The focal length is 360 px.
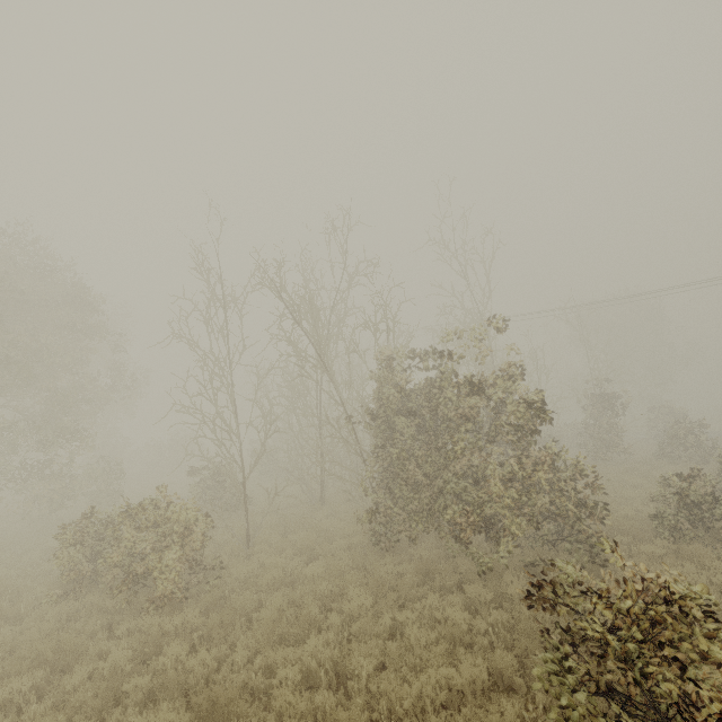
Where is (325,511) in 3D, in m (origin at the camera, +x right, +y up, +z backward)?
(-1.53, -6.49, -15.56)

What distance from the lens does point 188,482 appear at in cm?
2661

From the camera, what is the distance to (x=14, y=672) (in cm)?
648

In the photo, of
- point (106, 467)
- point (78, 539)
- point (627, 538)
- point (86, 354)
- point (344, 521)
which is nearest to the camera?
point (78, 539)

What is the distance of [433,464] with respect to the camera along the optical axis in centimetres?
1005

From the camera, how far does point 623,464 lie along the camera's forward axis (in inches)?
794

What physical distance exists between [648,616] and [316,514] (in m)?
12.7

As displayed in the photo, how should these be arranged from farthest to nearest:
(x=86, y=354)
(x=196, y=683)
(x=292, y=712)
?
(x=86, y=354) > (x=196, y=683) > (x=292, y=712)

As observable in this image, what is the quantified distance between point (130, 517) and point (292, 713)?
7.68 m

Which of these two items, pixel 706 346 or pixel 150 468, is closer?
pixel 150 468

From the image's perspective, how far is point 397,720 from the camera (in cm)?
531

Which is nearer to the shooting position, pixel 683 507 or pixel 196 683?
pixel 196 683

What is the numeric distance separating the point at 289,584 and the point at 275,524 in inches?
219

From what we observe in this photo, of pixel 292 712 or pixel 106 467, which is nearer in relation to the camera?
pixel 292 712

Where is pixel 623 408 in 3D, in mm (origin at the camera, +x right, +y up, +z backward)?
(15644, -2860, -21531)

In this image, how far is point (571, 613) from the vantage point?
4.13 m

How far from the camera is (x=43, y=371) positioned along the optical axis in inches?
640

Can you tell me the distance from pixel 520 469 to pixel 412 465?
2727mm

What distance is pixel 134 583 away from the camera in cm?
931

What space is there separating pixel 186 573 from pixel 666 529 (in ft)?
44.6

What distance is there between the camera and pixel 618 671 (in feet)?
11.9
